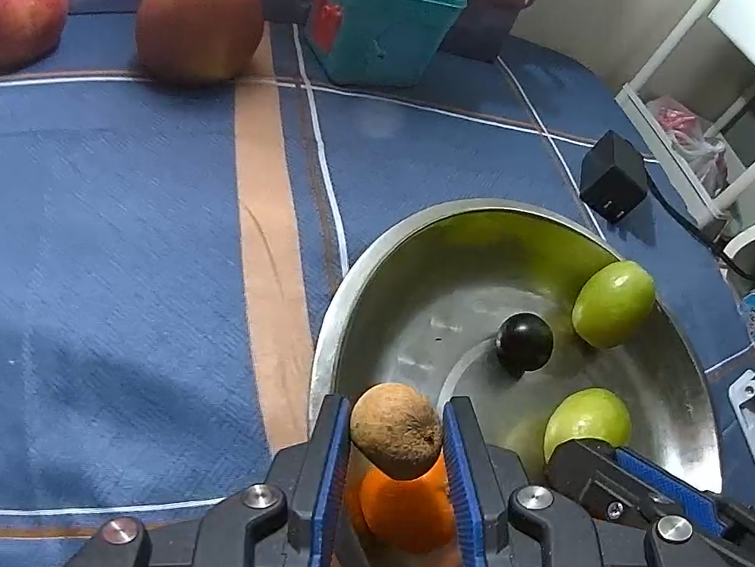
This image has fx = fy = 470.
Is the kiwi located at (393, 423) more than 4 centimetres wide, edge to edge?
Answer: Nope.
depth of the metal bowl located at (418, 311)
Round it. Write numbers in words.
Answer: Twenty-one centimetres.
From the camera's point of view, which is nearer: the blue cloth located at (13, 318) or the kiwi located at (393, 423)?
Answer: The kiwi.
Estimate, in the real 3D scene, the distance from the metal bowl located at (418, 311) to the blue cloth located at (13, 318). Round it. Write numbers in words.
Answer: Eighteen centimetres.
